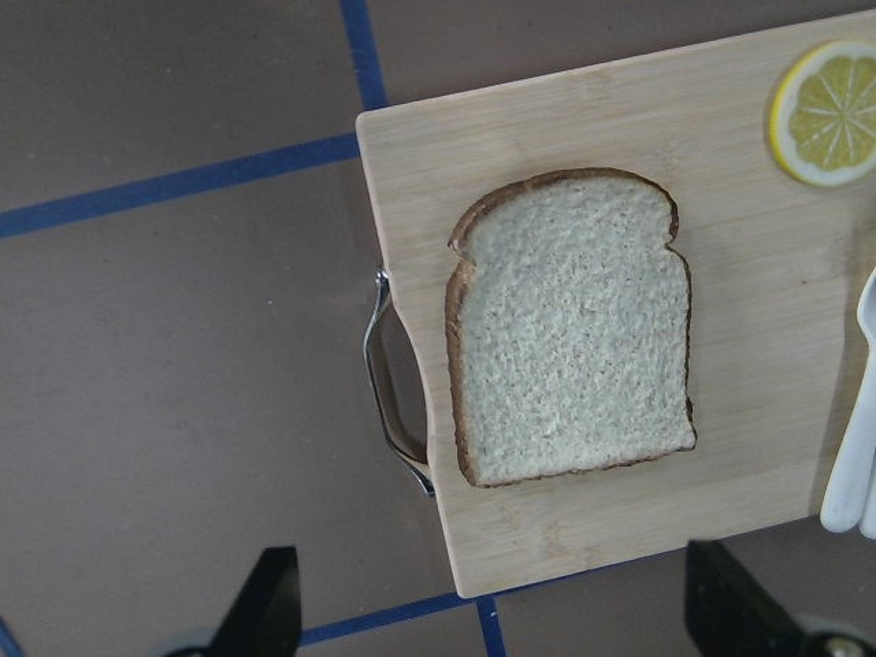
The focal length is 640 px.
Would you say the end effector should go up or down, in its camera view, to point directly at the bread?
up

Tell me the distance from the camera to the bread. Measure in cm.
26.8

I'm aiming for the bread: left or right from here?
right

